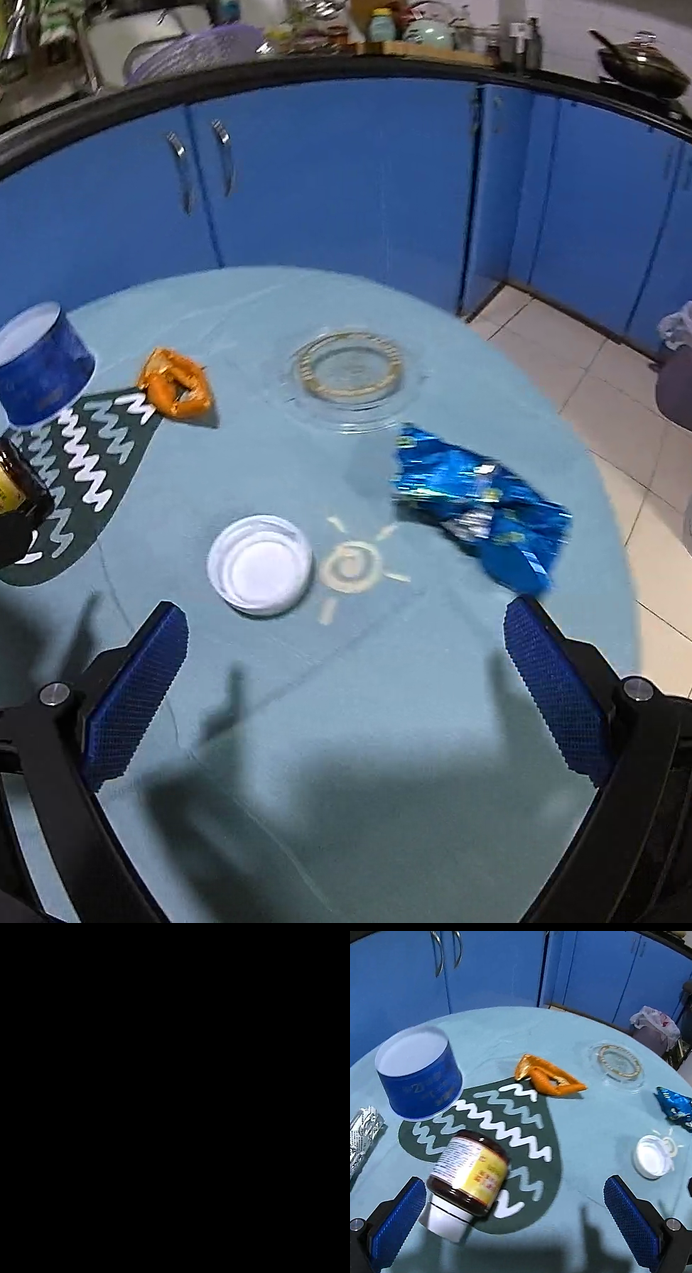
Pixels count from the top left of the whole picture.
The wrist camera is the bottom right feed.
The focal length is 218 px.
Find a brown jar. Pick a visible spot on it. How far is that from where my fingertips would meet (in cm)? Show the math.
Where the fingertips would meet: pixel (514, 1176), depth ≈ 13.1 cm
Brown jar: pixel (471, 1176), depth ≈ 11.9 cm
Forward = object depth − fingertip depth = 11.9 − 13.1 = -1.2 cm
Right of the fingertips ≈ -2.4 cm
Down from the fingertips ≈ -0.3 cm
Distance = √(forward² + right² + down²) = √((-1.2)² + (-2.4)² + (-0.3)²) = 2.7 cm
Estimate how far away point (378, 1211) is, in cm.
7.1
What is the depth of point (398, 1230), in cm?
7.3
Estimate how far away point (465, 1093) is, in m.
0.205
